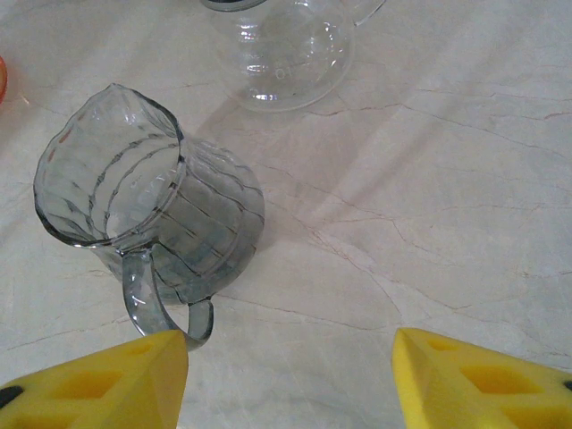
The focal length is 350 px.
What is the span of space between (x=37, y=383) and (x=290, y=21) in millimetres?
303

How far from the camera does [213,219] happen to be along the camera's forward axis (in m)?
0.181

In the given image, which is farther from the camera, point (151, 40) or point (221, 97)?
point (151, 40)

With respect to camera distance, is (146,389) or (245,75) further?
(245,75)

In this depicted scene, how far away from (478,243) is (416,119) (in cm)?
9.3

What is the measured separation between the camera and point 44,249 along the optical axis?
26.5 cm

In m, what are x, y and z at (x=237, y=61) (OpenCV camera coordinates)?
(-0.037, -0.128, 0.289)

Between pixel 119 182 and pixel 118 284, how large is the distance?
7.2 cm

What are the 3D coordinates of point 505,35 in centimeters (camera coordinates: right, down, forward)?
(16.0, -12.9, 24.8)

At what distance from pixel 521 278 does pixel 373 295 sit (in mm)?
83

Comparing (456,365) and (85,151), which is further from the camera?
(85,151)

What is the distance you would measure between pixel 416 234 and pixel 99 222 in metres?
0.194

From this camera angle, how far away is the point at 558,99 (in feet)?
0.740

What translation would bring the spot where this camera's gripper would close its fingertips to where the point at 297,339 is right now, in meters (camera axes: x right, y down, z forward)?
(0.008, 0.038, 0.116)

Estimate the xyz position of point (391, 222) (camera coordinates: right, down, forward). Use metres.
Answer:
(0.069, 0.005, 0.221)

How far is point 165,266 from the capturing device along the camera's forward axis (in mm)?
175

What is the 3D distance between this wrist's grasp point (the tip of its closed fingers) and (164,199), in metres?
0.086

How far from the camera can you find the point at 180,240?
169mm

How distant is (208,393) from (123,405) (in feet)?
0.546

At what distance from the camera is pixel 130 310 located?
14.8cm

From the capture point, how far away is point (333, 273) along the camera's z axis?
21.7 centimetres

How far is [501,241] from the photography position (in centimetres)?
20.4

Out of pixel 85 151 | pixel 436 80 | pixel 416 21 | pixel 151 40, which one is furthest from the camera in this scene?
pixel 151 40

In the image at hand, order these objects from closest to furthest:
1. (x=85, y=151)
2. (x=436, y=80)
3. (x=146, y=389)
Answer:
(x=146, y=389) < (x=85, y=151) < (x=436, y=80)

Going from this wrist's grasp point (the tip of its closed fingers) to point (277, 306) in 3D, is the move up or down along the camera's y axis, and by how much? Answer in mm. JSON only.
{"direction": "down", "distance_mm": 21}

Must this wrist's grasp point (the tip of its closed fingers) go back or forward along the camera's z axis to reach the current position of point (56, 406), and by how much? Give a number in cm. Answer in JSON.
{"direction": "back", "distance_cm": 3.4}

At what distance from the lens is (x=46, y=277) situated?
0.842ft
